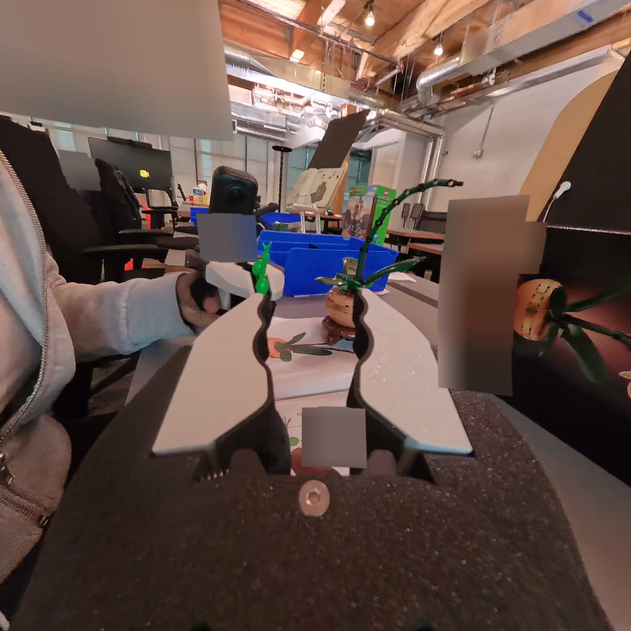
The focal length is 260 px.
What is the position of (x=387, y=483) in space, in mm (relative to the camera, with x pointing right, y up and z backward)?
(14, -33, -51)

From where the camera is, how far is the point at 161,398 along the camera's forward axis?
0.238 ft

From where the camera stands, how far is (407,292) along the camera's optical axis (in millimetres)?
687

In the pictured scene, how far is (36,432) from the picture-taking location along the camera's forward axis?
244 mm

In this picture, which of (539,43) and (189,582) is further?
(539,43)

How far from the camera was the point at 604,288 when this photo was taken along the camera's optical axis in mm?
220

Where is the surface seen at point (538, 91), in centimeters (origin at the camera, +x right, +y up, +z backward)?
(328.0, 329.4, -390.0)

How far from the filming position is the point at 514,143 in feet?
13.86

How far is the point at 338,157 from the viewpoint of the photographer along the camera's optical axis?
1.15 meters

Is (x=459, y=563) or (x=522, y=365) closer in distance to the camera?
(x=459, y=563)

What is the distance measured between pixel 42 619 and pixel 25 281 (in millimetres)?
266

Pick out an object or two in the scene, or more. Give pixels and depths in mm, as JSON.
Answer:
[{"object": "long arched stalk", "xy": [383, 216], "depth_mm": 332}, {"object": "blue bin", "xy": [327, 269], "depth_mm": 563}]

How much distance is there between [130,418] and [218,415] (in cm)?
2.2

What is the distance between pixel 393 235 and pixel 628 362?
102.26 inches

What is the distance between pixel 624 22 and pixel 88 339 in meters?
5.62

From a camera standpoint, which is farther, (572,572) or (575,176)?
(575,176)

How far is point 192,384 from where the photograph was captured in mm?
77

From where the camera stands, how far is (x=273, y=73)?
394.8 cm
